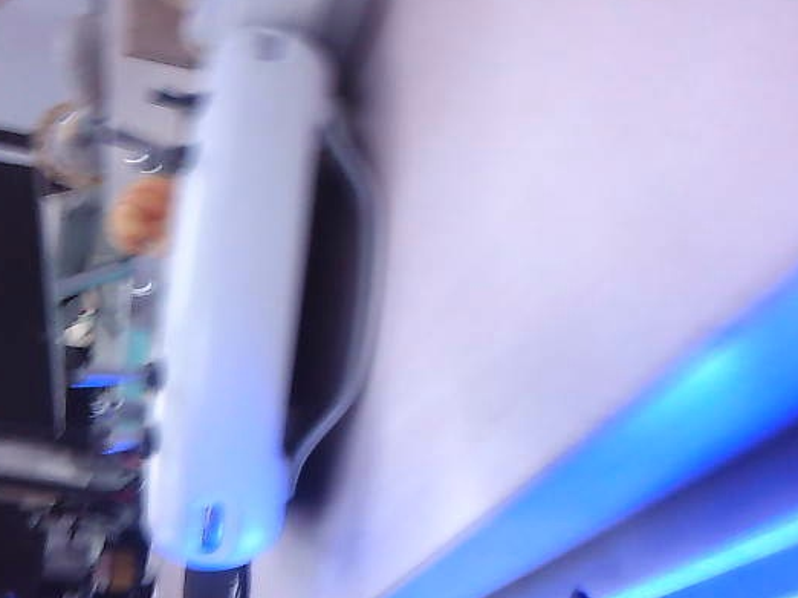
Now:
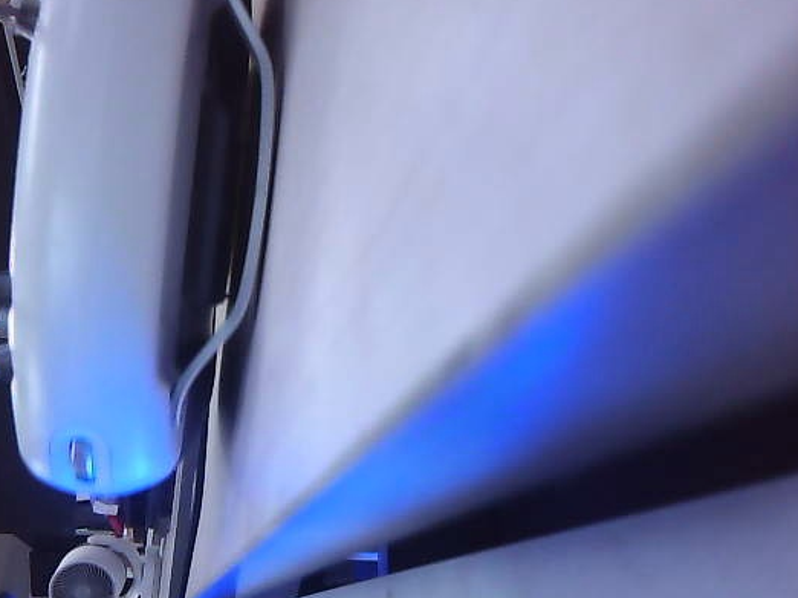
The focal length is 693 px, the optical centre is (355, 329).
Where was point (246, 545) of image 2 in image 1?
[393, 579]
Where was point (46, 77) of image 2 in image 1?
[206, 206]
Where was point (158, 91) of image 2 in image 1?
[294, 216]
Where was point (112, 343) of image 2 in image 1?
[250, 419]
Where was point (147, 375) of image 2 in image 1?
[274, 448]
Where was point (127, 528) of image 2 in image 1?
out of view
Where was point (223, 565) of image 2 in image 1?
out of view
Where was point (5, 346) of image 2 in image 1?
[151, 425]
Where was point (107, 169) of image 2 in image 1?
[254, 276]
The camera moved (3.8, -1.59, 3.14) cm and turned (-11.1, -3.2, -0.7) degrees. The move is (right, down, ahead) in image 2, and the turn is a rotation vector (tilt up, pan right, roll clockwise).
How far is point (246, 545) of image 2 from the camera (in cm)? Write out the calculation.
Same point in image 1: (393, 579)
Lens distortion: small
With the camera's turn undone = (393, 579) rotated by (11.1, 3.2, 0.7) degrees = (427, 437)
Parallax in x = 427 - 246 = 181 px
Pixels from centre = 427 - 355 = 72 px
Depth = (focal length * move right - pixels from centre * move ahead) / parallax = (693 * 3.8 - 72 * 3.14) / 181 = (2633.4 - 226.08) / 181 = 2407.32 / 181 = 13.3 cm
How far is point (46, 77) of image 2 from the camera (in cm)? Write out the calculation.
Same point in image 1: (206, 206)
Lens distortion: small
With the camera's turn undone = (206, 206) rotated by (11.1, 3.2, 0.7) degrees = (241, 61)
Parallax in x = 241 - 46 = 195 px
Pixels from centre = 241 - 355 = -114 px
Depth = (focal length * move right - pixels from centre * move ahead) / parallax = (693 * 3.8 - (-114) * 3.14) / 195 = (2633.4 - (-357.96)) / 195 = 2991.36 / 195 = 15.3 cm
